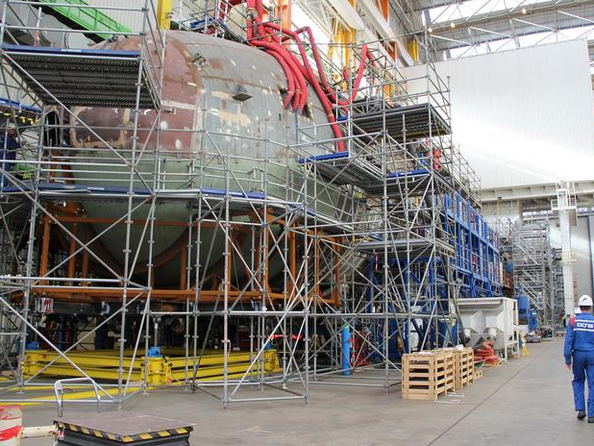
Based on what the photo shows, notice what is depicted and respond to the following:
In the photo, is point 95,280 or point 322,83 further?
point 322,83

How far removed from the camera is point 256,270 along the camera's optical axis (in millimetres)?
13879

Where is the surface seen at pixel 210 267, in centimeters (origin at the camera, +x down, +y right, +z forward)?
(113, -218, 1496)

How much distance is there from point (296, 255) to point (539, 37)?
44.8 m

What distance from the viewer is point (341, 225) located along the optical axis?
573 inches

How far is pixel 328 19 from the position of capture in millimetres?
38548

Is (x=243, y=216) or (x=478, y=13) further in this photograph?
(x=478, y=13)

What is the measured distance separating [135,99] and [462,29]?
149 ft

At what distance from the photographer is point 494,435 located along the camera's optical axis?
7.98 metres

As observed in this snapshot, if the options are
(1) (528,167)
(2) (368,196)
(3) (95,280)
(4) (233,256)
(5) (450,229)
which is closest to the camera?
(3) (95,280)

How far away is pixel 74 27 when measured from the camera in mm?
22567

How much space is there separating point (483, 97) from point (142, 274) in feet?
113

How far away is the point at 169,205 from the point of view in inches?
543

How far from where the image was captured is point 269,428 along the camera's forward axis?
853 centimetres

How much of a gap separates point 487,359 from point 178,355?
979 cm

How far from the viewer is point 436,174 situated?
55.5 feet

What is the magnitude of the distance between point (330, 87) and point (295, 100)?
114 inches

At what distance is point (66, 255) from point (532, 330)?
3083 centimetres

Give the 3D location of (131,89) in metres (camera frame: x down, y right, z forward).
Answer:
(-2.67, -3.33, 11.85)

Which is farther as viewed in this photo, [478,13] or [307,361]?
[478,13]

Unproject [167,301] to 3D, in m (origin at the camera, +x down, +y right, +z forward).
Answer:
(1.81, -2.99, 13.65)

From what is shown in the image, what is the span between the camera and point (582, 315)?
901 centimetres

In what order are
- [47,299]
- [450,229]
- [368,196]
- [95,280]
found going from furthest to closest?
1. [450,229]
2. [368,196]
3. [47,299]
4. [95,280]
